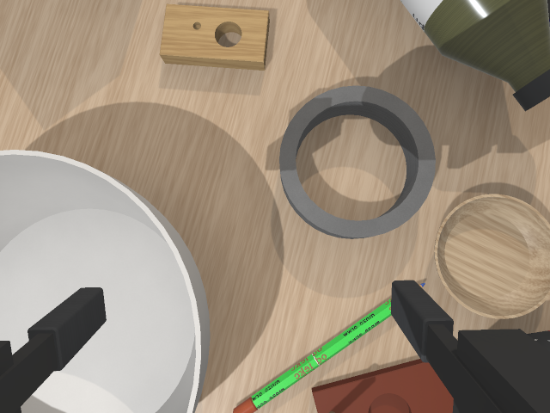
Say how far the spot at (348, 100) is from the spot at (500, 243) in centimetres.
13.5 cm

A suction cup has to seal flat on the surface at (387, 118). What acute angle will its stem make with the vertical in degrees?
90 degrees

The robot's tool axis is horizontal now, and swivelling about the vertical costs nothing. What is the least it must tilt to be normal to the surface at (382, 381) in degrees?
90 degrees

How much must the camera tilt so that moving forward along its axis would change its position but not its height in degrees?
83 degrees

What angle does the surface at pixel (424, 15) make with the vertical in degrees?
0 degrees

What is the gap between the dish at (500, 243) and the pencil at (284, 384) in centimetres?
1.1 cm

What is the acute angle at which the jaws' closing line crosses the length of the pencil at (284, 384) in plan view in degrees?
33 degrees

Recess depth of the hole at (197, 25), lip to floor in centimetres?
0.3 cm

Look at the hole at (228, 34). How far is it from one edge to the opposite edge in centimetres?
1.9 cm

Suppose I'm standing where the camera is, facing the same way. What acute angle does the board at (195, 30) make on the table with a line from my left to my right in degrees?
5 degrees

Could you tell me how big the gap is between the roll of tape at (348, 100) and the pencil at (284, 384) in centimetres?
3.8 cm

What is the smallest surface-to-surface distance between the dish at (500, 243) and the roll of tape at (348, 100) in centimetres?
1.8 cm

